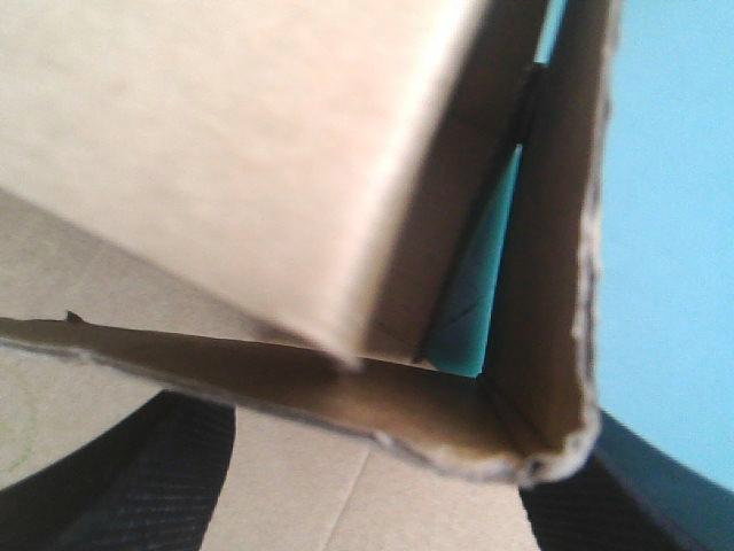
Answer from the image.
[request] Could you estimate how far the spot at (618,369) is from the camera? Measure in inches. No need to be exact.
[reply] 9
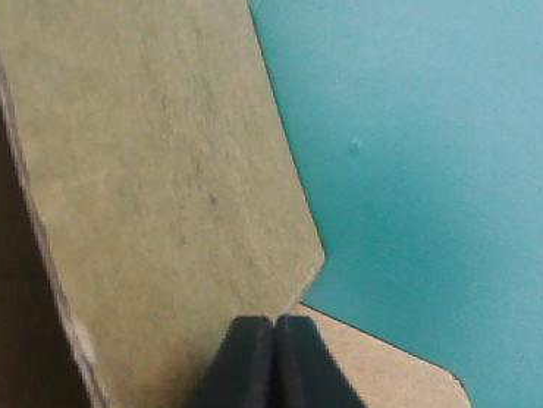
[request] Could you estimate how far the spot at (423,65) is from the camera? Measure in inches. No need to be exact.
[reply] 10
